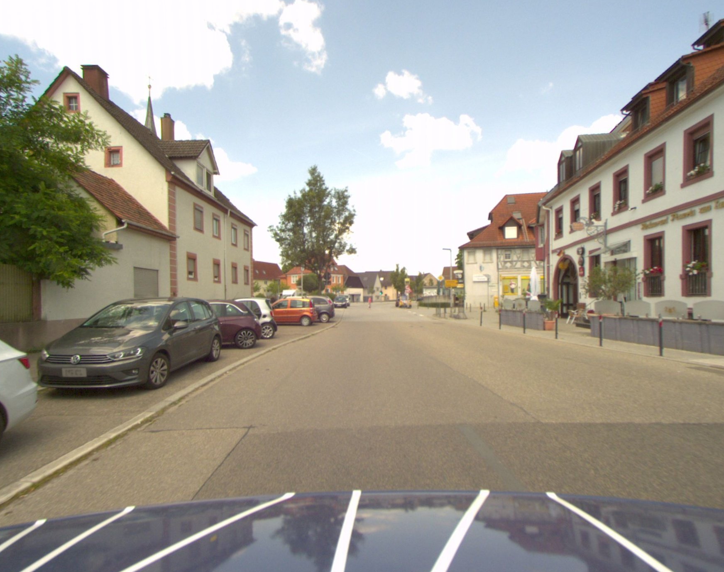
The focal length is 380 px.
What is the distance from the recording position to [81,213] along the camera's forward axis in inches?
427

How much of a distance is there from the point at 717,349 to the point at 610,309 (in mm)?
4338

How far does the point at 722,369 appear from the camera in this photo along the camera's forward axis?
26.7 feet

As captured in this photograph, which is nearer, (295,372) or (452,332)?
(295,372)

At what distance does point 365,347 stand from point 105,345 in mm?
7537

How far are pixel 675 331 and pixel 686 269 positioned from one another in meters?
4.02

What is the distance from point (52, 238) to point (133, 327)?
3951 millimetres

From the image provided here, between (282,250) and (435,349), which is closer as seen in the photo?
(435,349)

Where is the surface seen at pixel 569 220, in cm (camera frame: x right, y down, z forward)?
(1229, -383, 2281)

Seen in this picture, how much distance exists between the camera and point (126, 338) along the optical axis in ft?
20.7

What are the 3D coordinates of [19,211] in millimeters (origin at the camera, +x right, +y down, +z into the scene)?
(-8403, -1815, 9239)

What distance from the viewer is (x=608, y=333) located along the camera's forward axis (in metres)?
13.2

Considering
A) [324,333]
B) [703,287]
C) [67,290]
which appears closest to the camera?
[67,290]

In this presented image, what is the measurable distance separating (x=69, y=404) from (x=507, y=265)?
149ft

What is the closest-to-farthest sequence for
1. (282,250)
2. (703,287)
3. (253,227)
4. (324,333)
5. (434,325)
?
(703,287)
(324,333)
(434,325)
(282,250)
(253,227)

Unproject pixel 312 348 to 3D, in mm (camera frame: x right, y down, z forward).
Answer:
(-1610, 2033, 12040)

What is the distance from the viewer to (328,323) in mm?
22446

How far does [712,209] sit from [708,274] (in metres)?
2.07

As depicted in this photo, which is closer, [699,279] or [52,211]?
[52,211]

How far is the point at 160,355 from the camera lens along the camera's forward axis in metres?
6.70

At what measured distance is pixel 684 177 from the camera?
13.5m

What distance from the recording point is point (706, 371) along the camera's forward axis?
8034 millimetres

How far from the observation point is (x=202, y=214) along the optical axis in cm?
2085
